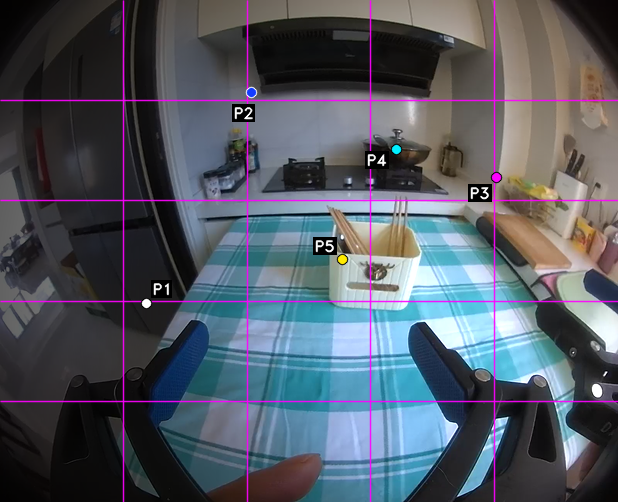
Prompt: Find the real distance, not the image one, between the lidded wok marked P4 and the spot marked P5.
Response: Somewhere around 26.6 inches.

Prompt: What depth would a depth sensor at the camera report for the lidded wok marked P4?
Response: Somewhere near 32.6 inches.

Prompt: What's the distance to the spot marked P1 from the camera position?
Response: About 42.0 inches from the camera.

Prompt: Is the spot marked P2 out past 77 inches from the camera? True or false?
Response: False

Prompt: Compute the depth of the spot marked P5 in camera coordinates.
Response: About 15.6 inches.

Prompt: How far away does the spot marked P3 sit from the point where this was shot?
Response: About 30.0 inches.

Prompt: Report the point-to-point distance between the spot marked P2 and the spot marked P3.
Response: roughly 50.7 inches

